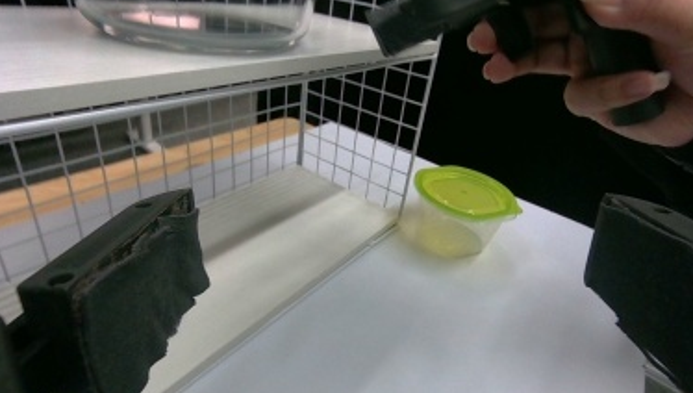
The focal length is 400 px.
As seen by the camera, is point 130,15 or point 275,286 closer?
point 130,15

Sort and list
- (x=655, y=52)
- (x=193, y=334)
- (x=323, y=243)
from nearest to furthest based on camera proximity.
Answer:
1. (x=655, y=52)
2. (x=193, y=334)
3. (x=323, y=243)

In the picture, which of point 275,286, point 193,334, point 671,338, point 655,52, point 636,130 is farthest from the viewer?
point 275,286

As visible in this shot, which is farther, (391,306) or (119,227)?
(391,306)

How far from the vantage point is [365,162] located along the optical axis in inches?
22.66

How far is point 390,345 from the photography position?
12.22 inches

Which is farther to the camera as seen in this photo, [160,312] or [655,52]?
[655,52]

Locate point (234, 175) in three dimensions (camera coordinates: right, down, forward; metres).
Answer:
(-0.125, -0.024, 0.453)

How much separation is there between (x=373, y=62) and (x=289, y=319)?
206 millimetres

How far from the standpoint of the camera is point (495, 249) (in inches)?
17.30

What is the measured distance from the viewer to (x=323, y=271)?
352 mm

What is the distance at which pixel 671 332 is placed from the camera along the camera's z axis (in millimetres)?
69

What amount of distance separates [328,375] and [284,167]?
285mm

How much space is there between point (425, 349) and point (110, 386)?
28.1 centimetres

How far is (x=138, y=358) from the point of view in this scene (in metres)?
0.070

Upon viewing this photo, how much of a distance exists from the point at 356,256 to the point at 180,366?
0.184 meters

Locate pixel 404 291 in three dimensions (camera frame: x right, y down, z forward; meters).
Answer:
(0.053, 0.087, 0.364)

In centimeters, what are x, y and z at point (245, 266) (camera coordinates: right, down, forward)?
(-8.6, 5.9, 34.5)

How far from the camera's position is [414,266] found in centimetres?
39.7

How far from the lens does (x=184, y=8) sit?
0.189 meters

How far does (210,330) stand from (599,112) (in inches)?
10.97

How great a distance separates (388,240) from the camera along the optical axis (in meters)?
0.427

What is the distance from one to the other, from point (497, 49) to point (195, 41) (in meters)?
0.157
